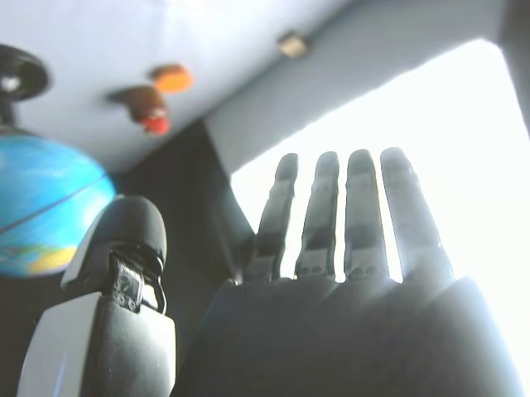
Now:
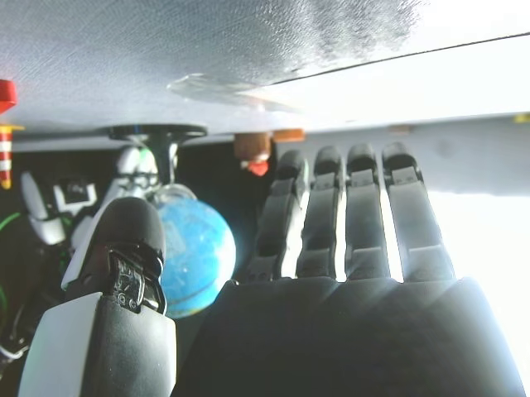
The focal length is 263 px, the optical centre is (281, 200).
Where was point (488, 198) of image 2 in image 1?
[410, 76]
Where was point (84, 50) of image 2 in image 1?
out of view
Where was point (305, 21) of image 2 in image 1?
out of view
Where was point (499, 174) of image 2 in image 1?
[407, 43]
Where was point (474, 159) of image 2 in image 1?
[376, 40]
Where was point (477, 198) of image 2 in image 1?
[400, 81]
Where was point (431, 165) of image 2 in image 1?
[342, 70]
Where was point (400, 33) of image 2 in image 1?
out of view
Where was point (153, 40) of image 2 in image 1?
out of view
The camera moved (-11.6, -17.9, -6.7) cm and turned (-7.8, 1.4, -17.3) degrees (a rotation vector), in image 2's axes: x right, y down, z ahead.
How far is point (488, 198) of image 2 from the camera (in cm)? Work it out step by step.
Same point in image 1: (410, 76)
Lens distortion: too large to triangulate
Estimated depth: about 45.1 cm
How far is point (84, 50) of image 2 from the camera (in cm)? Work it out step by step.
Same point in image 1: out of view, so can't triangulate
Estimated depth: about 7.4 cm
